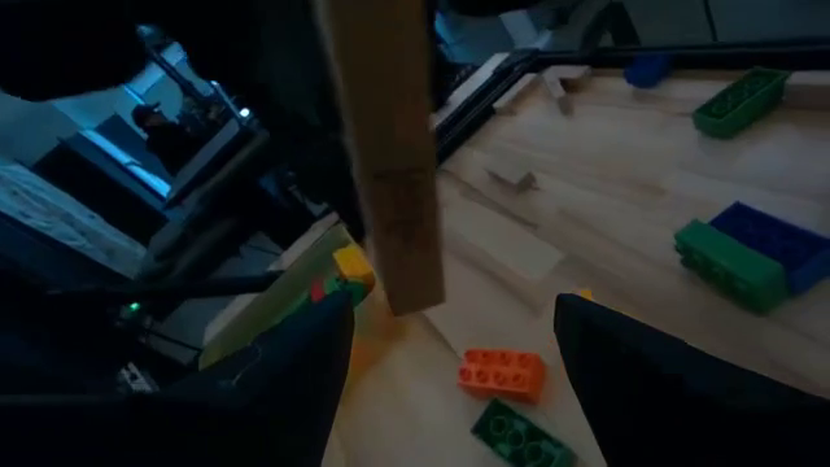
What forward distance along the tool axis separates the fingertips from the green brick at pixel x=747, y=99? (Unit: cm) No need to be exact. 28
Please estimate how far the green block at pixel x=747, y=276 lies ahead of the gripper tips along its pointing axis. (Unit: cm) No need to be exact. 13
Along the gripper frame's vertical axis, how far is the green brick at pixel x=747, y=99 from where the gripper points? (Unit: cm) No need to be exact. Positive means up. 4
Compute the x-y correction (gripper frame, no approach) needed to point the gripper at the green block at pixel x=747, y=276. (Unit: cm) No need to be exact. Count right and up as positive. 18, -5
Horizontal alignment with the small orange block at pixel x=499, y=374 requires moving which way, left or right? right
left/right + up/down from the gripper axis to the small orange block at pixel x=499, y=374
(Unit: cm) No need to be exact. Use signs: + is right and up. 5, -15
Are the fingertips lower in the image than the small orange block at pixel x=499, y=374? no
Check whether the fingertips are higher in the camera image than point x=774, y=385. yes
